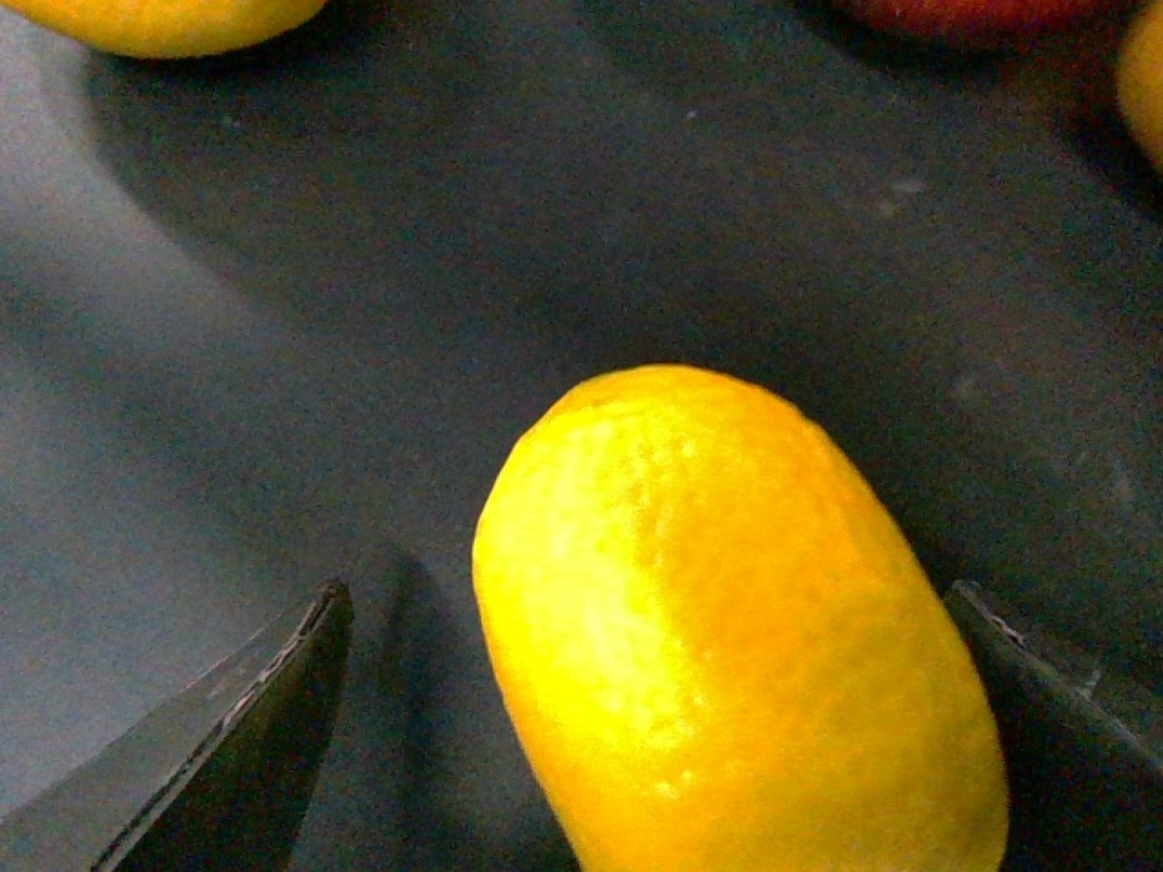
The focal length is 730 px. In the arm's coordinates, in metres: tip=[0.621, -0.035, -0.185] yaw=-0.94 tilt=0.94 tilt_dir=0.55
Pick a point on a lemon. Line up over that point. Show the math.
Lemon: pixel (727, 620)
Where the gripper would land: (638, 606)
Offset right in the picture: about 0.004 m
Offset up in the picture: about -0.007 m
Picture right, in the arm's axes = (cos(yaw), sin(yaw)) = (cos(-0.94), sin(-0.94)) = (0.590, -0.808)
Picture up, in the arm's axes = (-sin(yaw), cos(yaw)) = (0.808, 0.590)
Move = offset right * picture right + offset up * picture up = 0.004 * (0.590, -0.808) + (-0.007) * (0.808, 0.590) = (-0.003, -0.007) m
New position = tip + move = (0.621, -0.035) + (-0.003, -0.007) = (0.618, -0.042) m
Length of the move = sqrt((-0.003)^2 + (-0.007)^2) = 0.008 m
Lined up before moving (within 0.02 m)? 0.008 < 0.02, so yes
